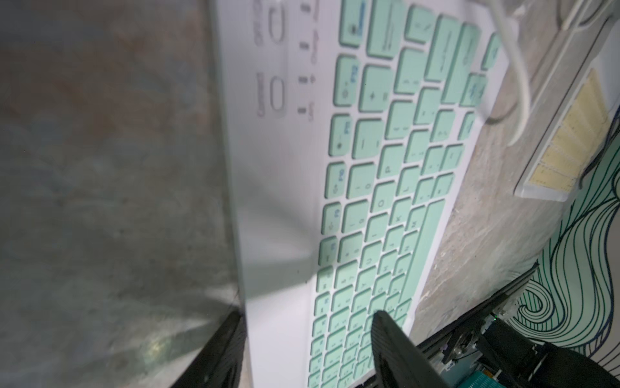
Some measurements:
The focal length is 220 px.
How much should the claw move across and up or down to aim at the mint keyboard at x=410, y=85?
A) right: 4 centimetres and down: 9 centimetres B) left: 4 centimetres and down: 9 centimetres C) right: 4 centimetres and up: 9 centimetres D) left: 4 centimetres and up: 9 centimetres
C
Moving forward 2 centimetres along where it's aimed, does the hand stay short of the mint keyboard at x=410, y=85?
A) No B) Yes
B
